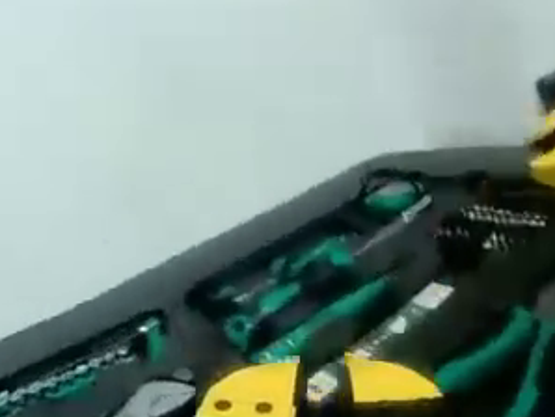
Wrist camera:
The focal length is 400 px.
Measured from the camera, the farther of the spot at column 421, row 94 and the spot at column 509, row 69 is the spot at column 509, row 69.
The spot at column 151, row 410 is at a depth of 0.185 m.
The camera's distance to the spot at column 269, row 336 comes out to 0.230 m.
